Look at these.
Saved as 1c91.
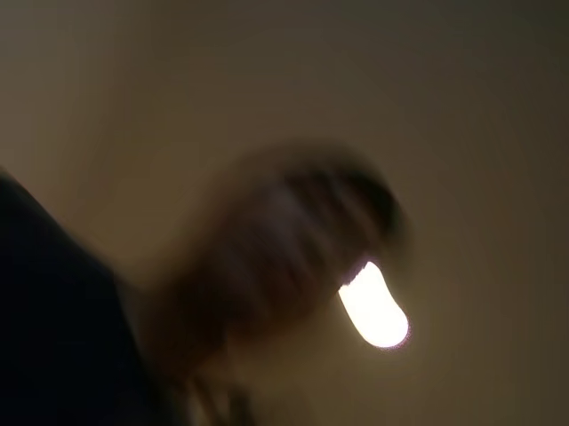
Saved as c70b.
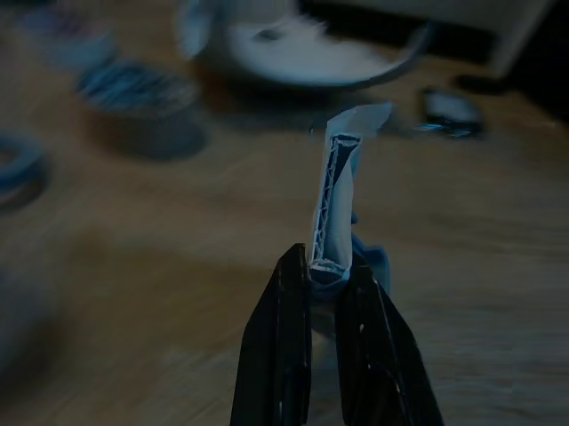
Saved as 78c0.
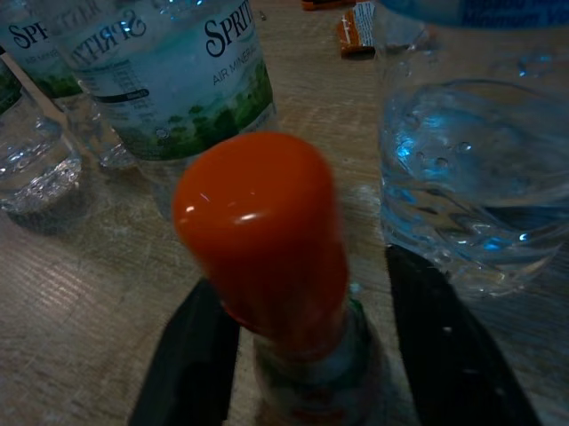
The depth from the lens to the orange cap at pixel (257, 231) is 5.4 centimeters.
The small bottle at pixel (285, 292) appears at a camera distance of 6.0 centimeters.
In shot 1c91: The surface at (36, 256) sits 8.1 centimeters from the camera.
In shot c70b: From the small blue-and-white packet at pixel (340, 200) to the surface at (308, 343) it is 4.4 centimeters.
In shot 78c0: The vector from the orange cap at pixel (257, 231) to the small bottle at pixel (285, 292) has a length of 1.3 centimeters.
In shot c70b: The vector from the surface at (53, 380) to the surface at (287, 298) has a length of 11.6 centimeters.
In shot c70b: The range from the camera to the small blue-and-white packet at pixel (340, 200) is 10.0 centimeters.
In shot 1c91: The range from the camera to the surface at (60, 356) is 7.4 centimeters.
